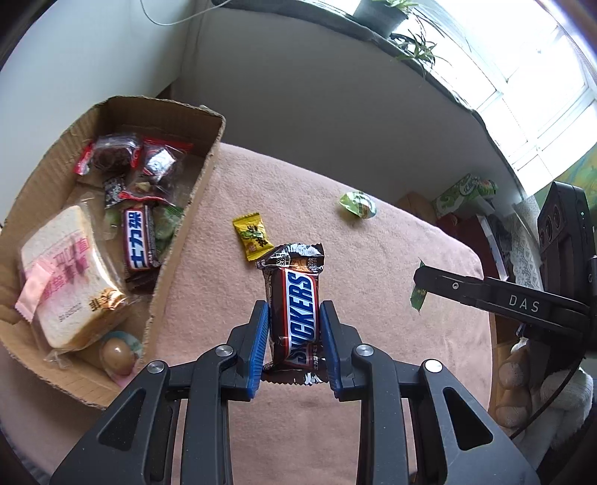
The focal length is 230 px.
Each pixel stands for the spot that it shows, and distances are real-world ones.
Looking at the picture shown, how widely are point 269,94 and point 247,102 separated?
74 mm

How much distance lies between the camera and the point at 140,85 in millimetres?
321

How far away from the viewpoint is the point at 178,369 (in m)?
0.070

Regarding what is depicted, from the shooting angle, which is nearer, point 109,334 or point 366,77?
point 109,334

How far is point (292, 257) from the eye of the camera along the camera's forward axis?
133 mm

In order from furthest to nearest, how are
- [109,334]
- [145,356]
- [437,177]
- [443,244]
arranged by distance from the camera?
[437,177] → [443,244] → [109,334] → [145,356]

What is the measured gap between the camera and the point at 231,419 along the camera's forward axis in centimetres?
14.4

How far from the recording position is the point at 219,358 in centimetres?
7.4

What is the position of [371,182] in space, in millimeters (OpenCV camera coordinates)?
(313, -265, 859)

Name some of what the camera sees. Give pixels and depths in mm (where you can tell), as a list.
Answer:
- green egg-shaped snack (358, 203): 280 mm
- cardboard box (186, 220)
- sandwich (67, 272)
- yellow candy (252, 234): 215 mm

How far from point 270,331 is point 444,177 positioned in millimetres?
963

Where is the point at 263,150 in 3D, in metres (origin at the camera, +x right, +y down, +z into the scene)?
(-0.108, -0.347, 0.759)

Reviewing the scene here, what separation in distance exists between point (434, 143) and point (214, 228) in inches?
30.96

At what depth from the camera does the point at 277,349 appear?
0.342 ft

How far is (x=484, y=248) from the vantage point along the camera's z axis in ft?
2.131

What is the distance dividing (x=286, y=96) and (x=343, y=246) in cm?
53.6

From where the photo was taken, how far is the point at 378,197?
3.073ft

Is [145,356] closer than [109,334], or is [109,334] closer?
[145,356]
